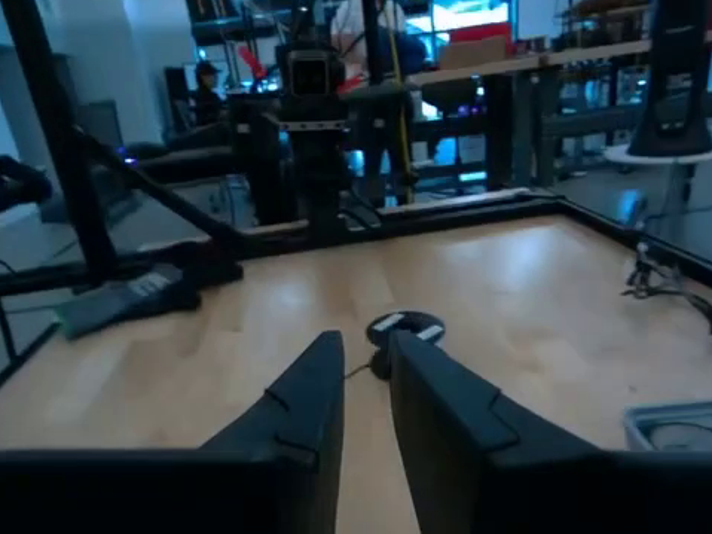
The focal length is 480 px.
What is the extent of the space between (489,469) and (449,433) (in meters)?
0.012

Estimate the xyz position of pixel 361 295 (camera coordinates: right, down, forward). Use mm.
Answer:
(6, 33, 574)

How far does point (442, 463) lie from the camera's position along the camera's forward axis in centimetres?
7.4

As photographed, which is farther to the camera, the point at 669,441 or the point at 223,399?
the point at 223,399

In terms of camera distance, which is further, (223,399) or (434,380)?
(223,399)

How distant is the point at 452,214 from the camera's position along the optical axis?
77.7cm

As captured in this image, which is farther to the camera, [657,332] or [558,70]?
[558,70]

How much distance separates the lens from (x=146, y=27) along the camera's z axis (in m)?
3.999

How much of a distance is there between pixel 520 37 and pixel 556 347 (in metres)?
2.246

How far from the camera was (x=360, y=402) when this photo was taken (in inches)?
15.16

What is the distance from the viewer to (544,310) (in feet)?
1.622

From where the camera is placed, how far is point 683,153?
1557mm

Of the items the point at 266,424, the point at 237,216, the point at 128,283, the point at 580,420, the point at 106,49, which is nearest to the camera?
the point at 266,424

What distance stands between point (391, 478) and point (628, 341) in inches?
9.75

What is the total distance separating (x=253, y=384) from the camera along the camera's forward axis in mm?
425

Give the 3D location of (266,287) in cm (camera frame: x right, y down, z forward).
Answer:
(-11.8, 2.7, 63.1)

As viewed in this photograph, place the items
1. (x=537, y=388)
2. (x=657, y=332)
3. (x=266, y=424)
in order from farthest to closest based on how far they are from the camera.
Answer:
(x=657, y=332) → (x=537, y=388) → (x=266, y=424)

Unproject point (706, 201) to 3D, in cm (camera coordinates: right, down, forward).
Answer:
(194.7, -36.5, 283.4)

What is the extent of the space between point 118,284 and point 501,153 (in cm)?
216.7

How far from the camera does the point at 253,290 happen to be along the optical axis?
2.052 feet

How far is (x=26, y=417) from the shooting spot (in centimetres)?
41.0

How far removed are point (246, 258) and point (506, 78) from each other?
1987 mm

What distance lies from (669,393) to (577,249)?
0.974 ft
